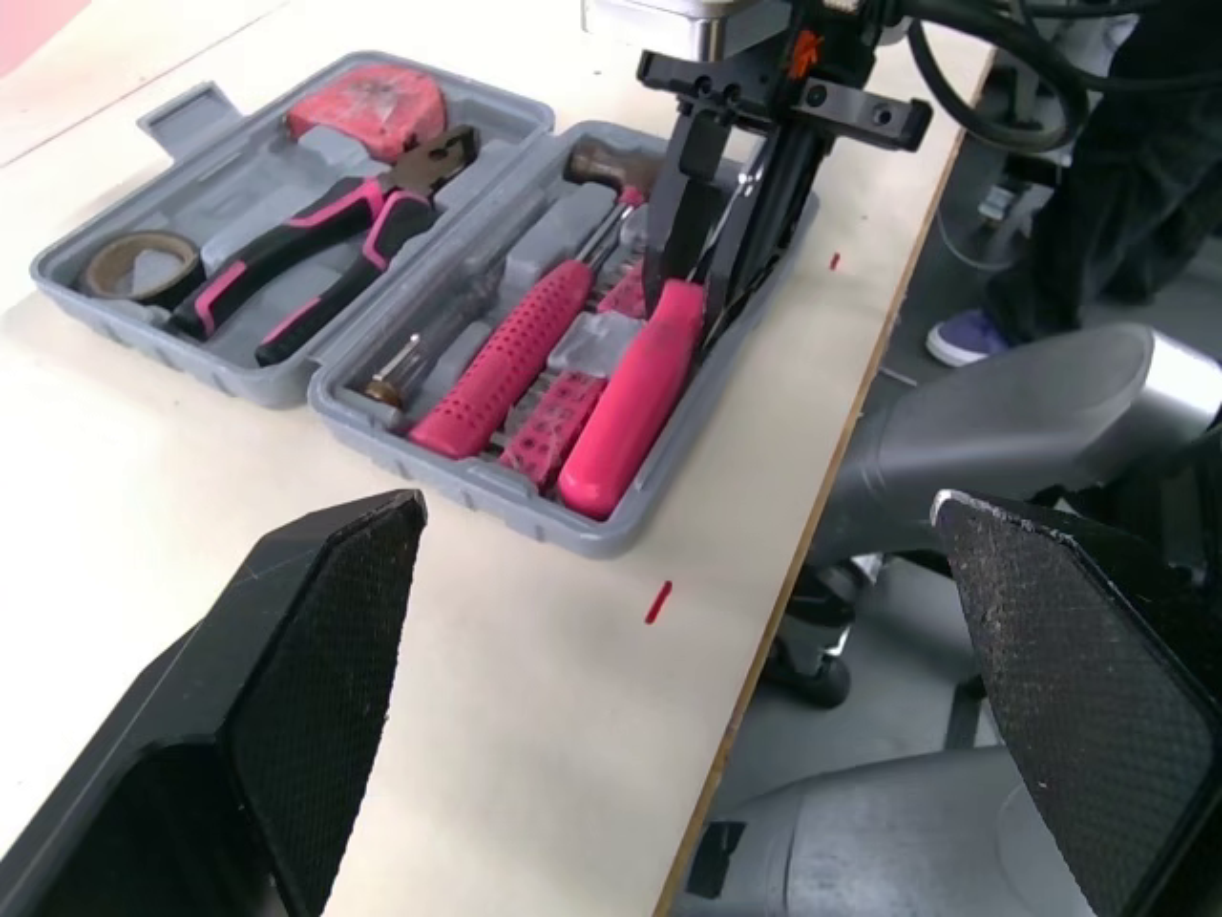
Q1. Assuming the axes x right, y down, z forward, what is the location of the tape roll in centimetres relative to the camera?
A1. (-18.8, -6.7, 27.5)

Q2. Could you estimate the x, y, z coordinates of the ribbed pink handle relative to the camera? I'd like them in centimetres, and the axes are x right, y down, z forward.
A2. (-3.6, -2.9, 25.1)

